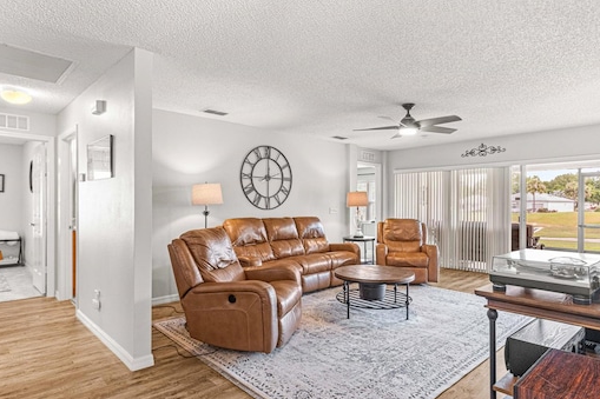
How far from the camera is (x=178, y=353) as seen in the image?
10.2 ft

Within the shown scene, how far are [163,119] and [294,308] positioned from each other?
308 cm

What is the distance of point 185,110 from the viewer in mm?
4822

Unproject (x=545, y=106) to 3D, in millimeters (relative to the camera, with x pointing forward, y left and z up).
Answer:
(4366, -2952, 1119)

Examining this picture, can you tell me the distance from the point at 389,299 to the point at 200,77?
3336 millimetres

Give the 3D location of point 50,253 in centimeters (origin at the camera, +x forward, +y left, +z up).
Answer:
(495, 331, -72)

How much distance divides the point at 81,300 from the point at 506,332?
14.4 ft

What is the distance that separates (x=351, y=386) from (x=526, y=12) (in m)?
2.68

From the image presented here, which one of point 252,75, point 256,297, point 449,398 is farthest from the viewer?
point 252,75

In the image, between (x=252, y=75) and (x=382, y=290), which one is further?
(x=382, y=290)

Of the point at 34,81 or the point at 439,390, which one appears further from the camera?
the point at 34,81

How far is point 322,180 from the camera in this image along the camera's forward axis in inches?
270

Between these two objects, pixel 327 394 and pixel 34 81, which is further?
pixel 34 81

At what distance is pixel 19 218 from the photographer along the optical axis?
7.29m

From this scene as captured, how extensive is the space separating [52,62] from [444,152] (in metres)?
6.28

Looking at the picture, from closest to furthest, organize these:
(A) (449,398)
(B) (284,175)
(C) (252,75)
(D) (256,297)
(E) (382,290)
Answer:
(A) (449,398)
(D) (256,297)
(C) (252,75)
(E) (382,290)
(B) (284,175)

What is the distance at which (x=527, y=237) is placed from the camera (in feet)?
21.2

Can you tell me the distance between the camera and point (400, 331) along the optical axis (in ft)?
11.5

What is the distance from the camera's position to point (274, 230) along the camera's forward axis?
5.48 m

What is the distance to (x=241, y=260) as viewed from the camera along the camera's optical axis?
4.65 metres

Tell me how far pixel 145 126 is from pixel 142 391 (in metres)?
1.92

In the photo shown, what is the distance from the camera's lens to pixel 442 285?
18.1 ft

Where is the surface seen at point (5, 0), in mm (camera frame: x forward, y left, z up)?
(2224, 1727, 1169)
